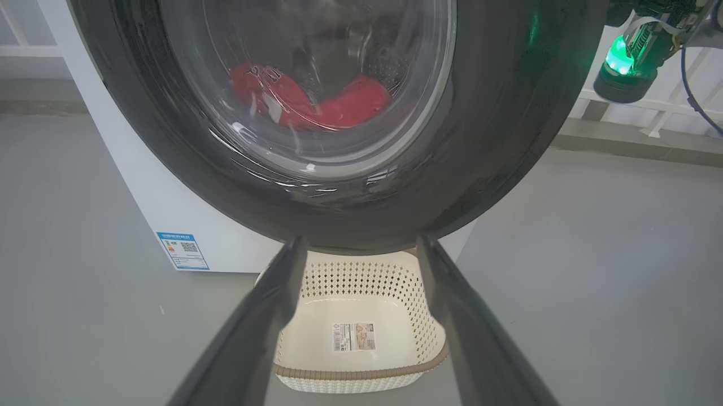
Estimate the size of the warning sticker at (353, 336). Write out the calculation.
True span ≈ 7.5 cm
Edge pixels: (333, 337), (374, 336)
Apparent span = √((374 - 333)² + (337 - 336)²) = 41 px
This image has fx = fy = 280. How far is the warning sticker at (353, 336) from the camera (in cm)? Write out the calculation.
Distance = focal length × true span / apparent span = 280 × 7.5 / 41 = 51.2 cm
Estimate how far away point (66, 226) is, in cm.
65.7
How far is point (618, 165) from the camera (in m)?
1.060
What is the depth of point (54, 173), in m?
0.804
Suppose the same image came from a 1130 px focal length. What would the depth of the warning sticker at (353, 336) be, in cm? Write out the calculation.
Distance = focal length × true span / apparent span = 1130 × 7.5 / 41 = 206.7 cm
